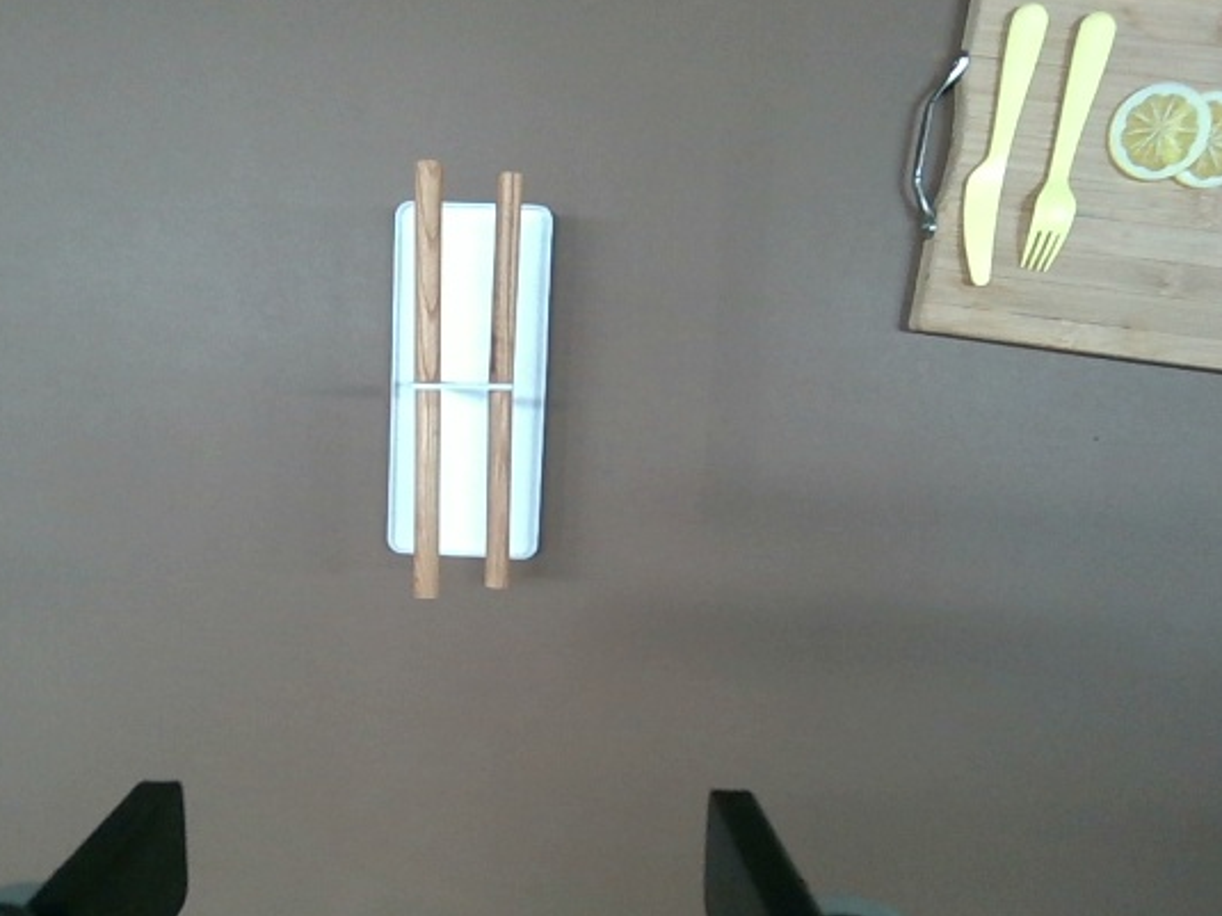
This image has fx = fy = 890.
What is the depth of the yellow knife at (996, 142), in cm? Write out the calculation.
True size ≈ 16.5 cm
Edges: (968, 269), (1028, 6)
Size in the image = √((1028 - 968)² + (269 - 6)²) = 270 px
Distance = focal length · true size / size in the image = 890 · 16.5 / 270 = 54.4 cm
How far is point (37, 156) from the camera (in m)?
0.599
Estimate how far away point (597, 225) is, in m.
0.599
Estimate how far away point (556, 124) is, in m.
0.589
